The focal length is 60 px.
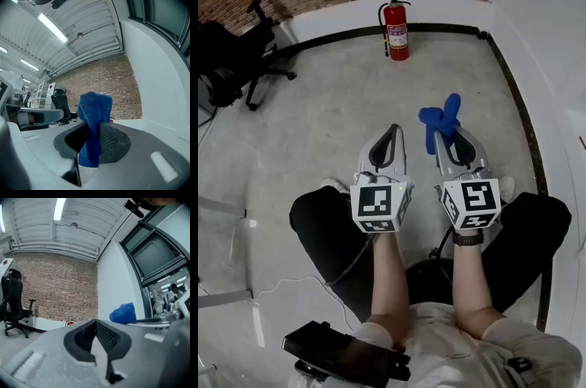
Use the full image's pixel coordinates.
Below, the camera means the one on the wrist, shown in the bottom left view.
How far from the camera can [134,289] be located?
30.75 inches

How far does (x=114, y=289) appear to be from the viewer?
1163 millimetres

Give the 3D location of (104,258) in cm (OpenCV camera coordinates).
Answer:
(31.8, -117.2, 171.9)

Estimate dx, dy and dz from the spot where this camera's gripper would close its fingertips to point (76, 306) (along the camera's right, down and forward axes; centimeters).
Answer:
(-46.5, 29.3, 123.6)

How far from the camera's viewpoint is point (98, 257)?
208.8 centimetres

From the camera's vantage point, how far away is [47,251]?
52.34 inches

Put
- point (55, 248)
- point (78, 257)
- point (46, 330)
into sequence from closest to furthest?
point (46, 330) < point (55, 248) < point (78, 257)

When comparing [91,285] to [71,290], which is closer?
[71,290]

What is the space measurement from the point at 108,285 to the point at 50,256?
212.6 centimetres

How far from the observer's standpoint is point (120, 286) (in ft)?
3.392

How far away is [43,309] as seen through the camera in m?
0.978

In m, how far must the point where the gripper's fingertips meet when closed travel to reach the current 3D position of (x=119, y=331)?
0.056

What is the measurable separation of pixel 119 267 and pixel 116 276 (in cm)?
21.5

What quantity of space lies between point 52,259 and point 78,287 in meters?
1.313

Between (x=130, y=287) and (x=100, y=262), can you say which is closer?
(x=130, y=287)

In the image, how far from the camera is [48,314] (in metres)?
1.007

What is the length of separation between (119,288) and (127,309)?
99.7 cm

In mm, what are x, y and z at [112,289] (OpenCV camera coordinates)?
(392, -86, 1211)

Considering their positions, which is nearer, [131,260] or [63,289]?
[131,260]

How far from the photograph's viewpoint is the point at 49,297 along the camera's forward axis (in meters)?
1.120

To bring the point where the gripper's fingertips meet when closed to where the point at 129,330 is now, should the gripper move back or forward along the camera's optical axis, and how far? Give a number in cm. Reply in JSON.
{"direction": "back", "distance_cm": 4.8}

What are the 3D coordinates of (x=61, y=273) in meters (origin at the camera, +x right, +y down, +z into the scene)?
(-0.959, -0.577, 1.414)

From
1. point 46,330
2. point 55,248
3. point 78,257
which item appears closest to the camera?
point 46,330

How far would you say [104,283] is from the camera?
1530 millimetres

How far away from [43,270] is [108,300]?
6.458 ft

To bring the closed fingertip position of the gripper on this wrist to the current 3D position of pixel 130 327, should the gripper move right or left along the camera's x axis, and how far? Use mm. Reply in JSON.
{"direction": "right", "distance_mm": 51}

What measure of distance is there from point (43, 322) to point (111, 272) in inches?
77.82
